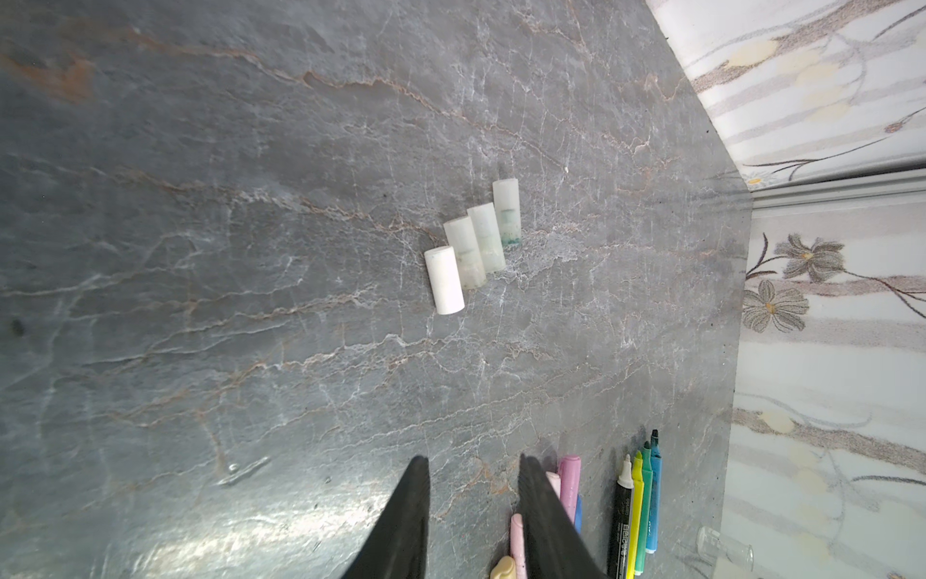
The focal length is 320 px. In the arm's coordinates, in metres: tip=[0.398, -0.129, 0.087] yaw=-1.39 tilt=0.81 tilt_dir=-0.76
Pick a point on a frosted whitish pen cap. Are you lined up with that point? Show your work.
Frosted whitish pen cap: pixel (439, 258)
Spot straight below the gripper: (365, 399)
Offset right in the image ≈ 0.032 m
Offset up in the image ≈ 0.062 m
Image right, in the arm's axes = (cos(yaw), sin(yaw)) = (cos(-1.39), sin(-1.39)) = (0.180, -0.984)
Image up, in the arm's axes = (-sin(yaw), cos(yaw)) = (0.984, 0.180)
Move = offset right * image right + offset up * image up = 0.032 * (0.180, -0.984) + 0.062 * (0.984, 0.180) = (0.067, -0.020) m
Goal = tip + move = (0.398, -0.129) + (0.067, -0.020) = (0.465, -0.149) m
Distance to move = sqrt(0.067^2 + (-0.020)^2) = 0.070 m
Lined up (within 0.02 m)? 0.070 >= 0.02, so no
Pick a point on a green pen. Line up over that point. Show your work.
Green pen: pixel (647, 451)
Spot straight below the gripper: (365, 399)
Offset right in the image ≈ 0.296 m
Offset up in the image ≈ -0.116 m
Image right, in the arm's axes = (cos(yaw), sin(yaw)) = (cos(-1.39), sin(-1.39)) = (0.180, -0.984)
Image up, in the arm's axes = (-sin(yaw), cos(yaw)) = (0.984, 0.180)
Move = offset right * image right + offset up * image up = 0.296 * (0.180, -0.984) + (-0.116) * (0.984, 0.180) = (-0.061, -0.312) m
Goal = tip + move = (0.398, -0.129) + (-0.061, -0.312) = (0.337, -0.441) m
Distance to move = sqrt((-0.061)^2 + (-0.312)^2) = 0.318 m
Already lined up (within 0.02 m)? 0.318 >= 0.02, so no
